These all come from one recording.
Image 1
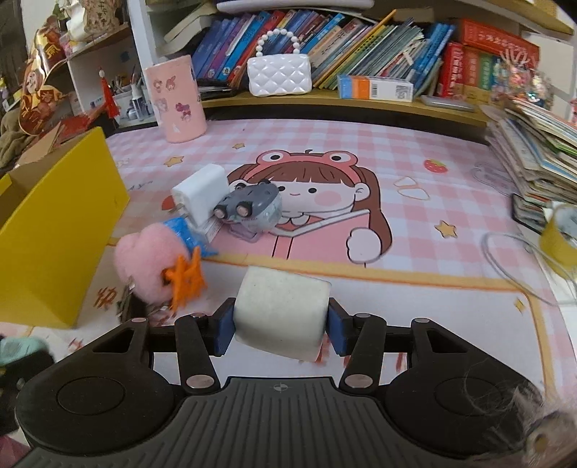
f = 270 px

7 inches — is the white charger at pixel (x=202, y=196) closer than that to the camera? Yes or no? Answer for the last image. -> No
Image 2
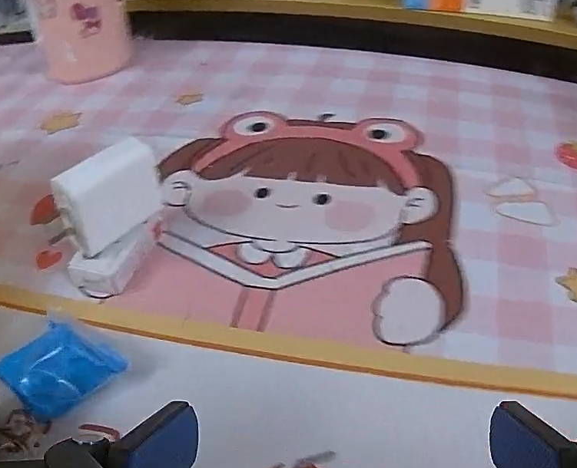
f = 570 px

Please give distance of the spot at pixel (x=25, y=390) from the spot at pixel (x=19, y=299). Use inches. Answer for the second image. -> ~3 inches
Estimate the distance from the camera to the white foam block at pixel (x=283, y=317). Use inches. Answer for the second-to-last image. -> ~5 inches
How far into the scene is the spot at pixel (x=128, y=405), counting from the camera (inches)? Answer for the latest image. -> ~9 inches
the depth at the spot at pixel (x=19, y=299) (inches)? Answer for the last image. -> ~11 inches
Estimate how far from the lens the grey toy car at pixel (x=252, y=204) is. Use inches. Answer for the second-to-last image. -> ~9 inches
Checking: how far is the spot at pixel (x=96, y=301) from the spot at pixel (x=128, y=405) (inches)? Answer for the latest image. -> ~3 inches
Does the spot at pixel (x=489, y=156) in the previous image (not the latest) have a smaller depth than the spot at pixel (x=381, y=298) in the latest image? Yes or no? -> No
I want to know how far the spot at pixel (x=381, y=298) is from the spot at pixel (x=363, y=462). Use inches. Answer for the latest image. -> ~4 inches
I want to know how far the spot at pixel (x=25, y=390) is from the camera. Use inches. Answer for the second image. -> ~9 inches
